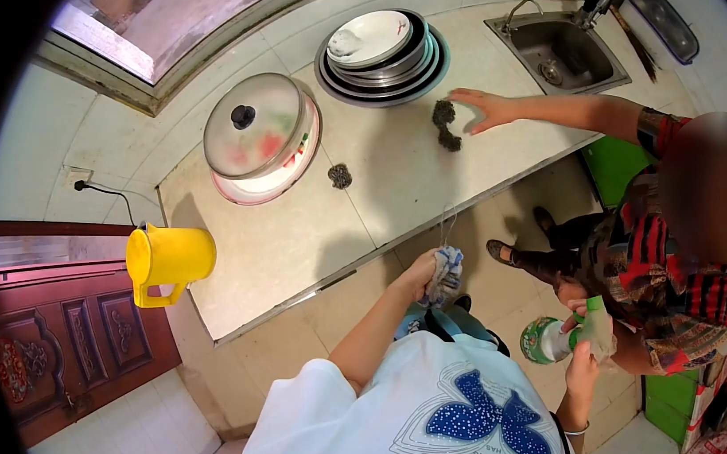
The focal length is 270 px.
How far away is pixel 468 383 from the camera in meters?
0.262

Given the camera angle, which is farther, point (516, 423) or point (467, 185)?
point (467, 185)

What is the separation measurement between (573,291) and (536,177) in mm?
970

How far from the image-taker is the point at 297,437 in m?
0.186

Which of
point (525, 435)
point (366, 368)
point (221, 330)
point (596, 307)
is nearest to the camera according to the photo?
point (525, 435)

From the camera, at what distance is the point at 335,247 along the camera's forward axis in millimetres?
660

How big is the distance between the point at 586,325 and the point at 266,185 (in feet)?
2.456

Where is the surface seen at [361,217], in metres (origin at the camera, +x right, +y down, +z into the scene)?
(-0.004, -0.022, 0.655)

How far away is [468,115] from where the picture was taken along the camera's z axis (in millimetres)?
633

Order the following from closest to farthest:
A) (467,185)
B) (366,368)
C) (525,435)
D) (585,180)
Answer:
1. (525,435)
2. (366,368)
3. (467,185)
4. (585,180)

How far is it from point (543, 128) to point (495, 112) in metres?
0.242

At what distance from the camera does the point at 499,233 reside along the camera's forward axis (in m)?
1.307

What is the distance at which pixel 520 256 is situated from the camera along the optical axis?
116.2 centimetres

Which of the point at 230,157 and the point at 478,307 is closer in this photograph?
the point at 230,157

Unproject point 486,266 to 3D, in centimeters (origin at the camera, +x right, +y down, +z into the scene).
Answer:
(63.7, 19.9, 130.6)

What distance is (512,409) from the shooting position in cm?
22.4

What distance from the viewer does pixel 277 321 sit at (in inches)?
58.70

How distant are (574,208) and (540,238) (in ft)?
0.915

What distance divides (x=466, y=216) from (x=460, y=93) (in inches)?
35.49

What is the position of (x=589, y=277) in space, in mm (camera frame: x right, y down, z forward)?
(625, 123, 559)

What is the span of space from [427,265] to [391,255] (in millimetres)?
946

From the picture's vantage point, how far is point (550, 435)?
176 mm

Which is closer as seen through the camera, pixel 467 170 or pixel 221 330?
pixel 467 170
